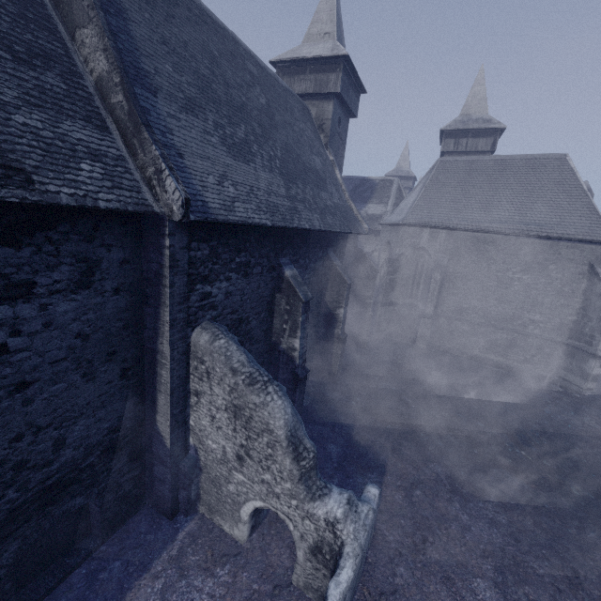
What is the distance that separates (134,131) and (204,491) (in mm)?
7778

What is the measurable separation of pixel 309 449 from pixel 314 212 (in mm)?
7938

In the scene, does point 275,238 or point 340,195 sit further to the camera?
point 340,195

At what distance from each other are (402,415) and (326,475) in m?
4.73

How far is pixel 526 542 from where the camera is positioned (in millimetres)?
7434

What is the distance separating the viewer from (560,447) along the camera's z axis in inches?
439

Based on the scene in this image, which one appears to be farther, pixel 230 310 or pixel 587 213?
pixel 587 213

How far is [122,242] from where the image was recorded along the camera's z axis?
537cm

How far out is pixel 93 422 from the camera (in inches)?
220

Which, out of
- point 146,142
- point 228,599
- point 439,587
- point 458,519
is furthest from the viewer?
point 458,519

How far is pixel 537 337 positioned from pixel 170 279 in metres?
18.6

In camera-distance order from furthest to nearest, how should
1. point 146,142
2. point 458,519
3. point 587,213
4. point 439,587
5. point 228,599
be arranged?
1. point 587,213
2. point 458,519
3. point 439,587
4. point 228,599
5. point 146,142

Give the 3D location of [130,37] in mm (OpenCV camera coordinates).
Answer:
(-3405, -5263, 6004)

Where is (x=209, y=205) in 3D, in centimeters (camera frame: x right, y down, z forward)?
(-180, -189, 597)

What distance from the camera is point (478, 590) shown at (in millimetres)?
6305

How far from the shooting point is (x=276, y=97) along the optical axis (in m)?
12.5

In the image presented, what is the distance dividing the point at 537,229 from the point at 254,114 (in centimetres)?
1523

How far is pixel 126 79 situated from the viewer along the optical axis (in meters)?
5.27

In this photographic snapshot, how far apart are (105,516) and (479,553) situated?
8444 millimetres

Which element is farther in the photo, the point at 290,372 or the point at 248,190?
the point at 290,372

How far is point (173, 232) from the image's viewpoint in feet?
18.1

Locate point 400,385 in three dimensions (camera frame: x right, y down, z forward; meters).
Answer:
(4.82, 4.10, 14.49)

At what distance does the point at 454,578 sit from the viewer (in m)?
6.47
